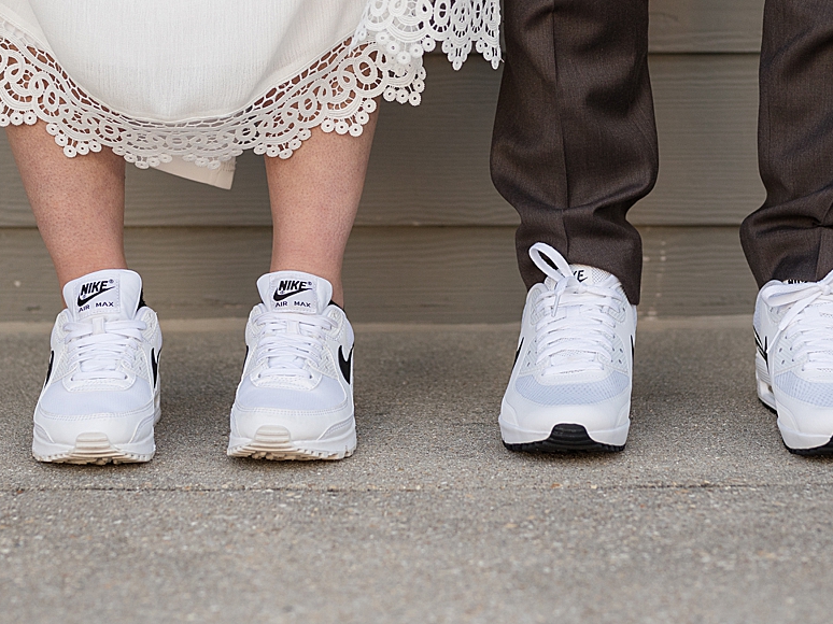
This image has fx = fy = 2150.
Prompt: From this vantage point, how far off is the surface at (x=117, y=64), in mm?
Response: 1898mm

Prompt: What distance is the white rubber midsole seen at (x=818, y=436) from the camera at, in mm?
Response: 1882mm

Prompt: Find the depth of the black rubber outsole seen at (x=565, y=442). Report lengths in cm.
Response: 190.1cm

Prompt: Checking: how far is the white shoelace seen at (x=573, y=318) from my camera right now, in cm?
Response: 195.9cm

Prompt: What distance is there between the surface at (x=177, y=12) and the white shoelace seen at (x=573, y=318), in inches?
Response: 17.8in

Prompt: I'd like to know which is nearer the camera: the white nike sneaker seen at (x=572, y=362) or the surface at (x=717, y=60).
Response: The white nike sneaker seen at (x=572, y=362)

